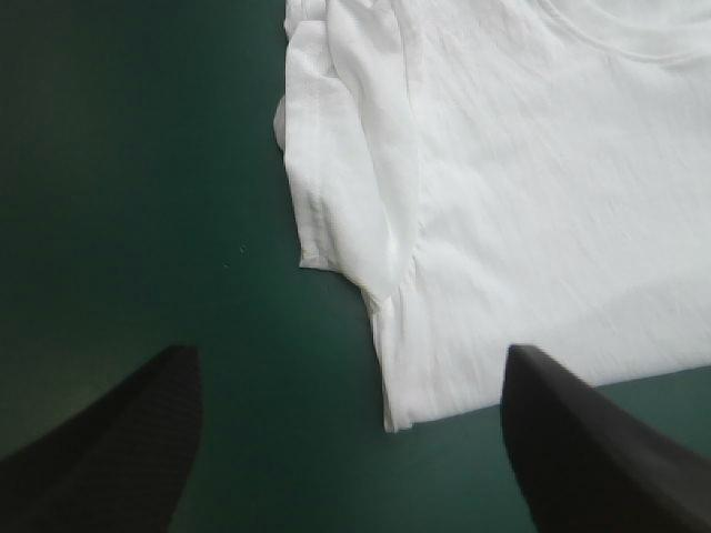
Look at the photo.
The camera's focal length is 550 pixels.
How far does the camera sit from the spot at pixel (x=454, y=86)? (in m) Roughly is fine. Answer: 0.36 m or so.
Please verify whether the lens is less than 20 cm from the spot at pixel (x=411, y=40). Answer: no
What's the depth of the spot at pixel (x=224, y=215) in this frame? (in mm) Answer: It's 341 mm away.
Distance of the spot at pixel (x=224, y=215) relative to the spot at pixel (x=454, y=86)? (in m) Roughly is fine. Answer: About 0.17 m apart.
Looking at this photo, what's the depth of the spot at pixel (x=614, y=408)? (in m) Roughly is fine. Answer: Looks like 0.09 m.
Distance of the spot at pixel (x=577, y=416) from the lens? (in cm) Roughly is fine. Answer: Depth: 9 cm.
